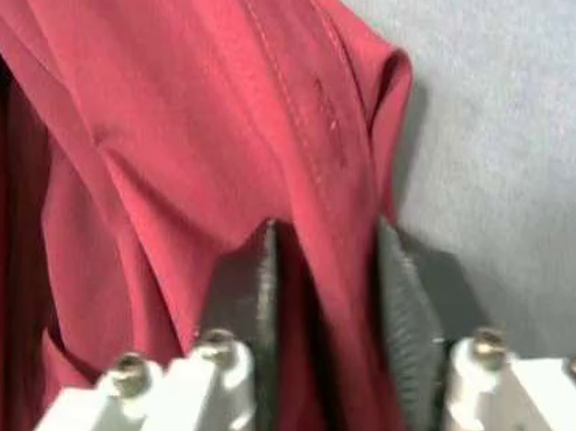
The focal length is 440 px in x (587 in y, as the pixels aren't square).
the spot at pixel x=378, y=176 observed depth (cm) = 13.5
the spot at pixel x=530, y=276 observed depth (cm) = 14.0
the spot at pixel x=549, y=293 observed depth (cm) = 13.8
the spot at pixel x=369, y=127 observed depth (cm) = 13.7
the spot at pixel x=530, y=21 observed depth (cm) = 14.8
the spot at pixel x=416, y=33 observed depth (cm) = 15.8
